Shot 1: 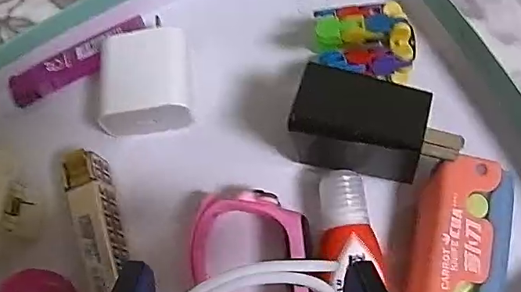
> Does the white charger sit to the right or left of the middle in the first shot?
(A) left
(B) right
(A) left
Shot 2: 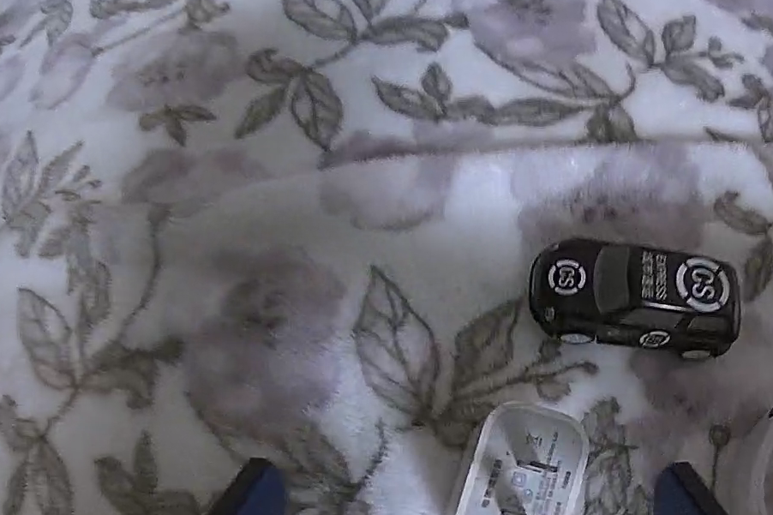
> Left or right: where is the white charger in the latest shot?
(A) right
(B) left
(A) right
